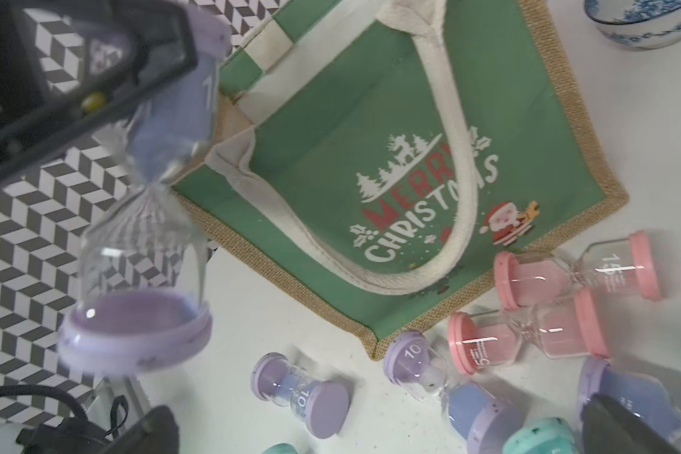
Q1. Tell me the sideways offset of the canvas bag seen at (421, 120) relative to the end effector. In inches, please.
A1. 1.6in to the right

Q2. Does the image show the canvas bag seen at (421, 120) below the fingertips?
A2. no

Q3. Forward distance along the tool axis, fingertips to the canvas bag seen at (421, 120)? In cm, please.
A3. ~17.4cm

